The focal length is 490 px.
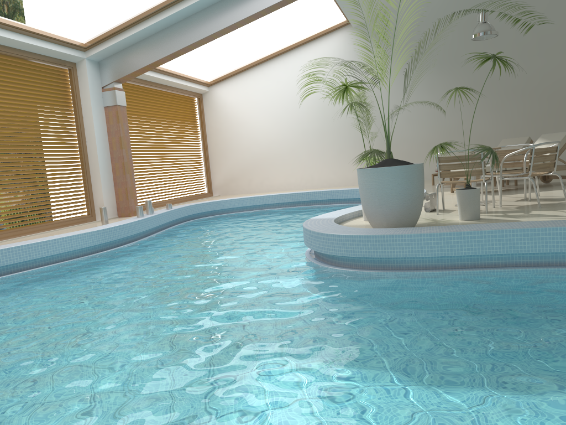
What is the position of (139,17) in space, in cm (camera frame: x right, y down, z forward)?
(-254, -342, 863)

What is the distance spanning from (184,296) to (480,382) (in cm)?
257

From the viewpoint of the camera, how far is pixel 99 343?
3.10 metres

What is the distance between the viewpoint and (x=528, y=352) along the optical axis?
2385 millimetres

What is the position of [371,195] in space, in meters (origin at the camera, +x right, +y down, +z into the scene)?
(0.86, -0.16, 4.76)

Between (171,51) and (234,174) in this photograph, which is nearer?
(171,51)

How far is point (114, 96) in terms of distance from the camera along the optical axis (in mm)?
9513

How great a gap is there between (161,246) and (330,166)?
731 centimetres

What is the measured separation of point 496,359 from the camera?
234 cm

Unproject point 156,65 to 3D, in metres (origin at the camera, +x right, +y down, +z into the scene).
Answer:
(-2.42, -2.82, 9.38)

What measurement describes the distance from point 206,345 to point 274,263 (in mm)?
2278

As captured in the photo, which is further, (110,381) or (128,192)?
(128,192)

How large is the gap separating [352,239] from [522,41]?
9.98 m

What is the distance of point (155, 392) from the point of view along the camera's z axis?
2.33 meters

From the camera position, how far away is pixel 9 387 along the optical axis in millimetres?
2543

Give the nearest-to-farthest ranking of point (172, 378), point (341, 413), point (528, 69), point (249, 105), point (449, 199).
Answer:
point (341, 413) → point (172, 378) → point (449, 199) → point (528, 69) → point (249, 105)

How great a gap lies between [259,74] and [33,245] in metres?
9.11

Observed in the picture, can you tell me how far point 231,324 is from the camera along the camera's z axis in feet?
10.7

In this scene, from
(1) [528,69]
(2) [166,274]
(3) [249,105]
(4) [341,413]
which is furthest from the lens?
(3) [249,105]

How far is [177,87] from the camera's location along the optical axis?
12.9m

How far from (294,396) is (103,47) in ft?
28.1

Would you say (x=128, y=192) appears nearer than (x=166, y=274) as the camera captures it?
No

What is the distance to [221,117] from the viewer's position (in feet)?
46.7
